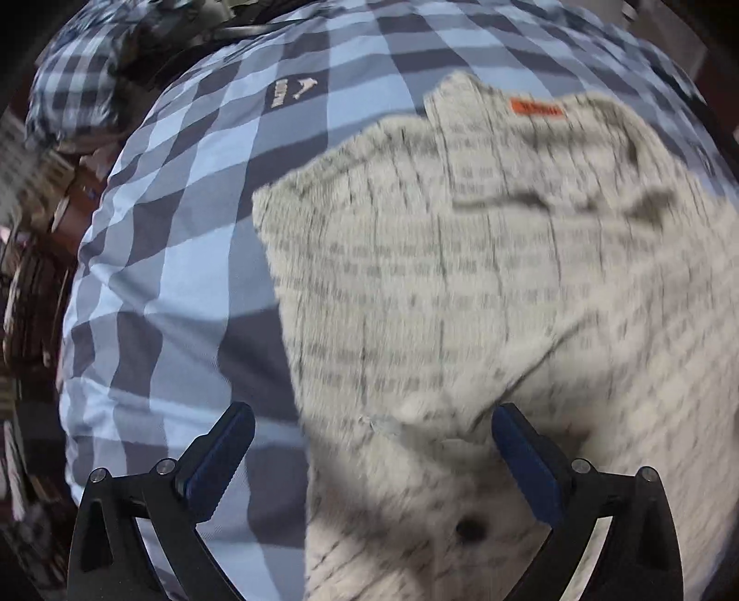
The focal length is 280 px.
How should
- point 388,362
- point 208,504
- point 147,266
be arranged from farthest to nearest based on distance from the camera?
point 147,266
point 388,362
point 208,504

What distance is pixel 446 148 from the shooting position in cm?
17.9

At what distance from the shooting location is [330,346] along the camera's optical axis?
0.543ft

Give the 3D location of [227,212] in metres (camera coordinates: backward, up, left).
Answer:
(-0.225, 0.098, 0.136)

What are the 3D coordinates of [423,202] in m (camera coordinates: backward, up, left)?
(-0.184, 0.080, -0.034)

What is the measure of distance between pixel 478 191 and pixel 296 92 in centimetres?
27.0

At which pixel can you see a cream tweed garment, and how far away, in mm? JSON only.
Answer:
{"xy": [462, 277], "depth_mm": 166}

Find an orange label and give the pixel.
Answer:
(536, 107)

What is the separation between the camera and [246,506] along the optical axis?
16.3 cm

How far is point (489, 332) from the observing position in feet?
0.507

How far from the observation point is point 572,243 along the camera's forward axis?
0.152 m

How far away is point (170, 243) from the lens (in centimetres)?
22.8

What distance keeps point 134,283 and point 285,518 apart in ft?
0.892

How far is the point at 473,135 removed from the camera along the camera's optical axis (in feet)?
0.570

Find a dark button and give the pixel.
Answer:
[469, 527]

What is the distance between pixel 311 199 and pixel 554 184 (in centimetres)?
18.4

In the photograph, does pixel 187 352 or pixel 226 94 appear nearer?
pixel 187 352

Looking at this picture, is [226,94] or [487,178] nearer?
[487,178]

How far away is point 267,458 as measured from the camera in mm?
169

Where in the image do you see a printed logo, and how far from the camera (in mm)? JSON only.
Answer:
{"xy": [293, 90], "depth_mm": 262}

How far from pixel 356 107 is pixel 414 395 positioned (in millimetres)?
279
